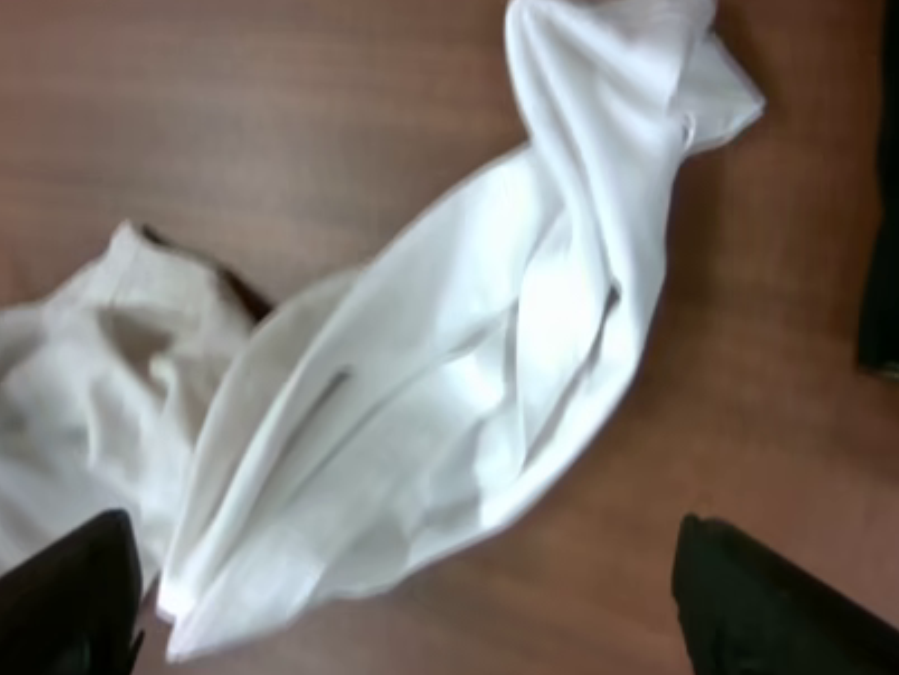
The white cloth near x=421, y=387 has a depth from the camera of 12.6in.
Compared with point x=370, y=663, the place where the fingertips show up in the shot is higher.
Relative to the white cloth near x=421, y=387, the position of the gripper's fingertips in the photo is lower.
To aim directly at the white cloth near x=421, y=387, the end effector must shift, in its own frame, down.
